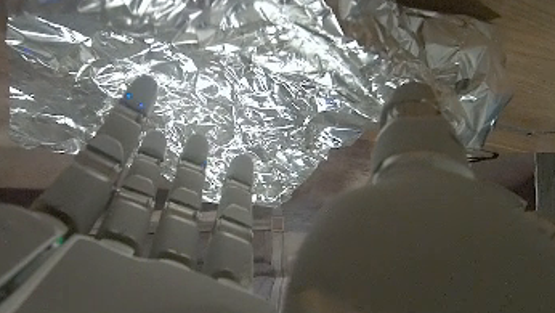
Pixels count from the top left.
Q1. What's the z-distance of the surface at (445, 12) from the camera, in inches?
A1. about 10.9 inches

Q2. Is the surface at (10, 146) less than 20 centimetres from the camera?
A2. no

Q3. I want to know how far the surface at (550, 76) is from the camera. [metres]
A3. about 0.396 metres

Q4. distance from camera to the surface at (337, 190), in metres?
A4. about 0.778 metres

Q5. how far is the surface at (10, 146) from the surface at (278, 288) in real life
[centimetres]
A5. about 50.6 centimetres

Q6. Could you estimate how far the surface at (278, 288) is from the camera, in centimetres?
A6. about 66.7 centimetres

